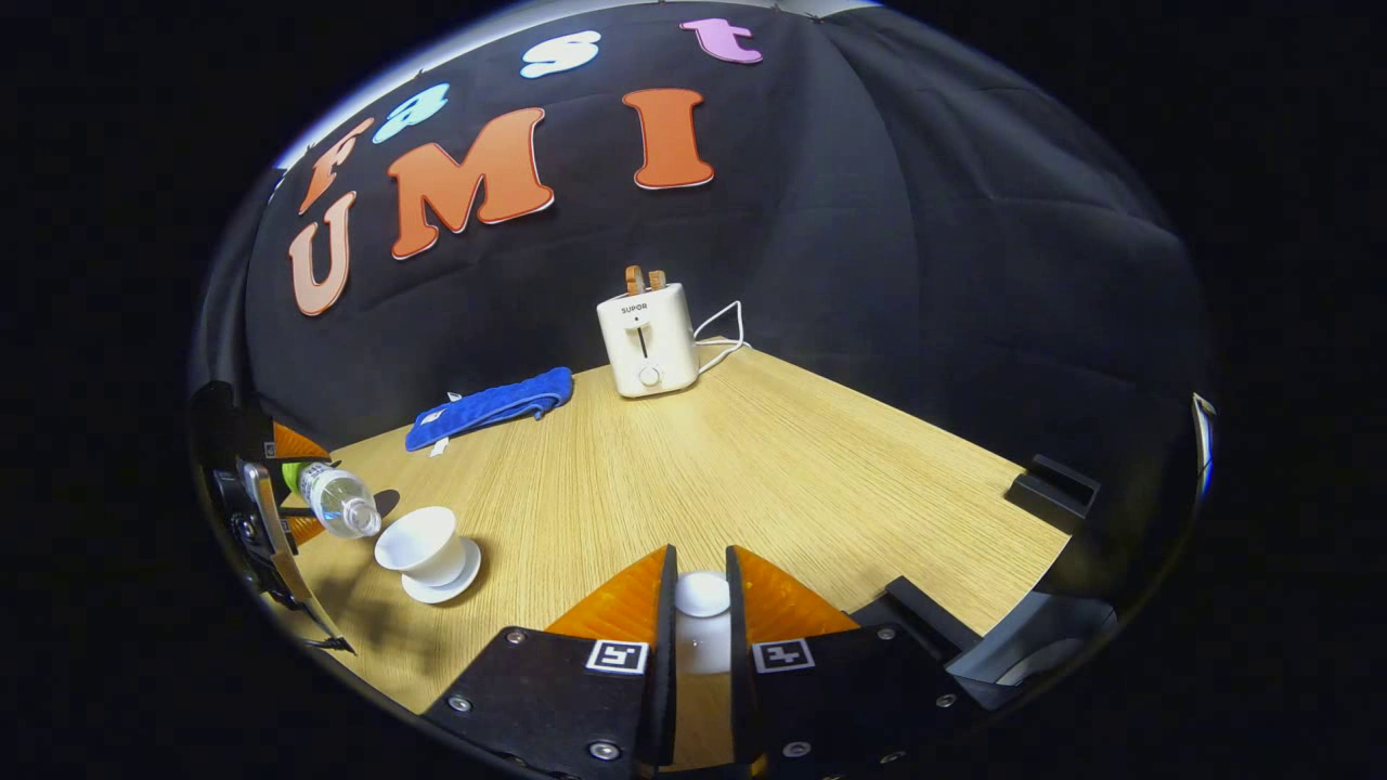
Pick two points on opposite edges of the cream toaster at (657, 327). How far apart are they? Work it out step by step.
True span ≈ 13.9 cm
Endpoints: (605, 340), (689, 320)
Span in pixels = sqrt((689 - 605)^2 + (340 - 320)^2) = 86 px
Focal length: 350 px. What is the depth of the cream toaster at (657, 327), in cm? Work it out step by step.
Distance = focal length * true span / span in pixels = 350 * 13.9 / 86 = 56.6 cm
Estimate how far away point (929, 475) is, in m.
0.224
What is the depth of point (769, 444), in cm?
33.3
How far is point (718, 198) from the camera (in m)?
0.701
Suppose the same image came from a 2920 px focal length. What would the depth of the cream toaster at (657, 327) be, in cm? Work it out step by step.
Distance = focal length * true span / span in pixels = 2920 * 13.9 / 86 = 472.0 cm
